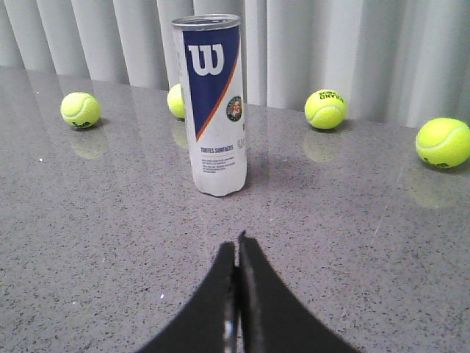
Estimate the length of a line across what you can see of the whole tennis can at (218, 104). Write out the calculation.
True span ~ 6.8 cm
Edges: (184, 107), (243, 103)
Span in pixels = sqrt((243 - 184)**2 + (107 - 103)**2) = 59 px
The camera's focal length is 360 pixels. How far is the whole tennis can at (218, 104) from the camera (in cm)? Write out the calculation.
Distance = focal length * true span / span in pixels = 360 * 6.8 / 59 = 41.5 cm
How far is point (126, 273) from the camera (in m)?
0.359
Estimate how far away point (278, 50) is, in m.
0.685
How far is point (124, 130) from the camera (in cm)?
67.7
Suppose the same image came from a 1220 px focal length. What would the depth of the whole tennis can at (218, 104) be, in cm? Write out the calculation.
Distance = focal length * true span / span in pixels = 1220 * 6.8 / 59 = 140.6 cm
